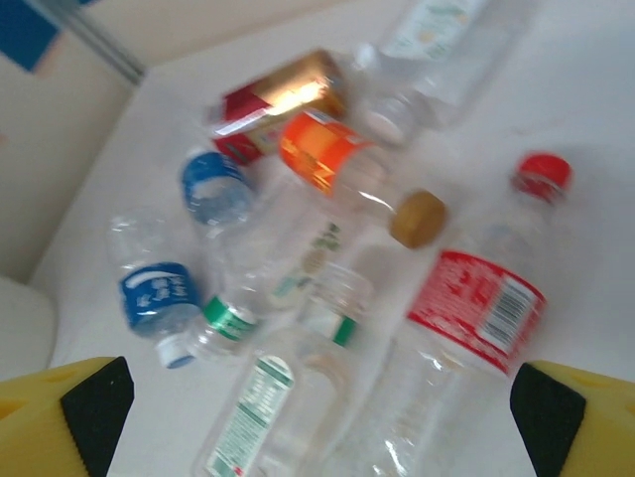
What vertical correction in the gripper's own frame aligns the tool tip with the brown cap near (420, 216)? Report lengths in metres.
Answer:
0.029 metres down
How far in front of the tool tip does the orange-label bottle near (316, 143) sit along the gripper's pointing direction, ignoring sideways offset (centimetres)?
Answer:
23.9 centimetres
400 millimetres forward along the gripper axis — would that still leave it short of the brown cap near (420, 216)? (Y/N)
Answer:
N
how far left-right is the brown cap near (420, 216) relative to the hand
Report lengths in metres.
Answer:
0.065 metres right
